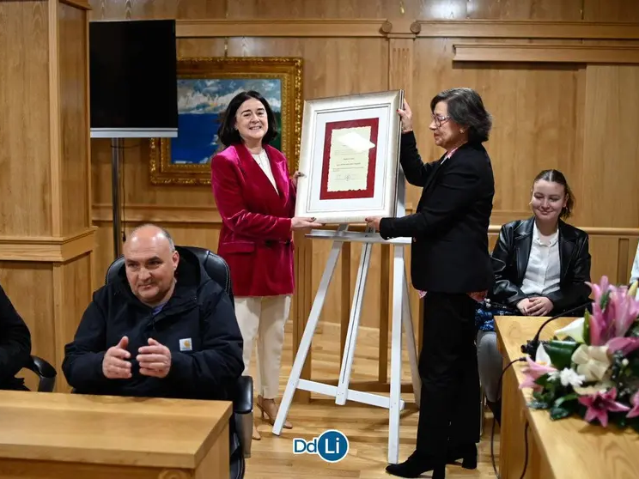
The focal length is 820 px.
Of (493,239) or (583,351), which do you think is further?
(493,239)

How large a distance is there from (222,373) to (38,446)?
664mm

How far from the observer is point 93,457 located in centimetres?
166

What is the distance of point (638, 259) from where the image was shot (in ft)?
11.7

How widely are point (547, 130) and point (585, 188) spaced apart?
443 mm

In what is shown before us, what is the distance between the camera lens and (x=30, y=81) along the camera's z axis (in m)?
3.36

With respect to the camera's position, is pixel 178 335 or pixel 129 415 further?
pixel 178 335

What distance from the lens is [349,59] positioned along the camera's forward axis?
17.6 feet

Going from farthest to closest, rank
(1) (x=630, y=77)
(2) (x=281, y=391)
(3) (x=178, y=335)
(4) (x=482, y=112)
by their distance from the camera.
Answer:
(1) (x=630, y=77), (2) (x=281, y=391), (4) (x=482, y=112), (3) (x=178, y=335)

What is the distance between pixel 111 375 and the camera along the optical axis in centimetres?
208

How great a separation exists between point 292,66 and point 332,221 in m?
2.30

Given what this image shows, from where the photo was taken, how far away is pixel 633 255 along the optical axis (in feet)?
16.0

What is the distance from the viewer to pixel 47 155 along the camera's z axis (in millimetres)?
3388

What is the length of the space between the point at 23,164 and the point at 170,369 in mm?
1643

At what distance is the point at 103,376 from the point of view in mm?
2185

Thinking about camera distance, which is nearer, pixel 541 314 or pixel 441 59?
pixel 541 314

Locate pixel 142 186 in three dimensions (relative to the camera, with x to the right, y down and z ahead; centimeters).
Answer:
(-122, -36, 566)

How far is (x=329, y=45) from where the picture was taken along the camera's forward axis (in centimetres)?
536

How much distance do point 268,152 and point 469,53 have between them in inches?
85.1

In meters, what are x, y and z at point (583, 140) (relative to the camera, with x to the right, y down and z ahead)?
(1.70, -0.64, 5.26)

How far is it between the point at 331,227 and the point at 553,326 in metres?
1.54

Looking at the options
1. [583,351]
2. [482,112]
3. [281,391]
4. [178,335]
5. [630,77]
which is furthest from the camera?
[630,77]

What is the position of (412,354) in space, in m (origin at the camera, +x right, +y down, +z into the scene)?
(0.41, 0.51, 3.62)
